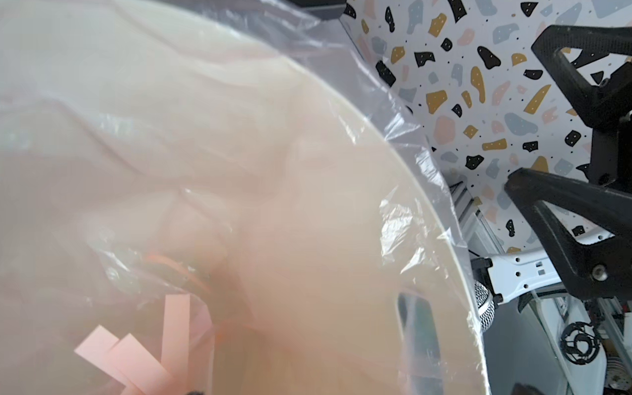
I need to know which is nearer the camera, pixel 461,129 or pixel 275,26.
Pixel 275,26
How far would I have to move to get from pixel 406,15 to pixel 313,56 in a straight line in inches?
24.3 inches
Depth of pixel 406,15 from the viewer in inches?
25.8 inches
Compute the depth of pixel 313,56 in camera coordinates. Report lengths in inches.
5.5 inches
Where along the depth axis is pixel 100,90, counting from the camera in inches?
5.3 inches
